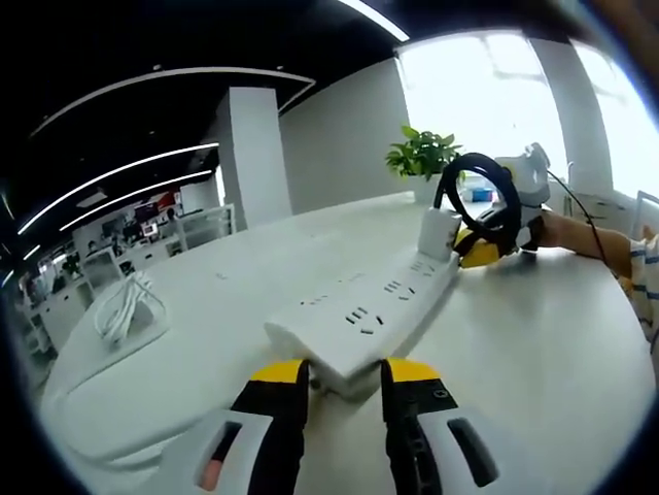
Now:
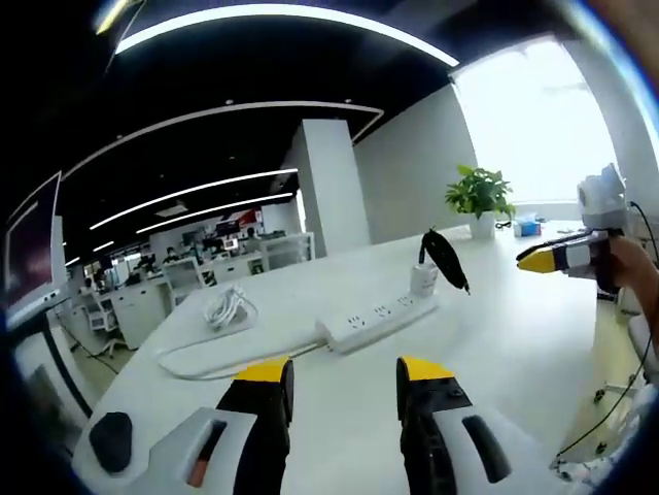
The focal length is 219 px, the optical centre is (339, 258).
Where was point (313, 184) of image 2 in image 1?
[234, 156]
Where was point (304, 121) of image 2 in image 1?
[231, 89]
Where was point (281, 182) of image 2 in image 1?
[201, 158]
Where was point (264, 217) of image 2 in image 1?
[183, 198]
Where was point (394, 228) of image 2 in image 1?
[318, 201]
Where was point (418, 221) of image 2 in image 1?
[344, 192]
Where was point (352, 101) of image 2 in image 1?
[284, 68]
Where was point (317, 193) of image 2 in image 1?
[238, 166]
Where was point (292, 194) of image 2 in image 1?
[211, 171]
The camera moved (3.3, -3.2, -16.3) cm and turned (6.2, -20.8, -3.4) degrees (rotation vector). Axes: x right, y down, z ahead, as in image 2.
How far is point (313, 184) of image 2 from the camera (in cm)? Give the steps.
Match in image 1: (234, 156)
Lens distortion: too large to triangulate
Depth by eye ≈ 292.3 cm
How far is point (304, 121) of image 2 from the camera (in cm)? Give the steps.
Match in image 1: (231, 89)
Lens distortion: too large to triangulate
Depth by eye ≈ 274.0 cm
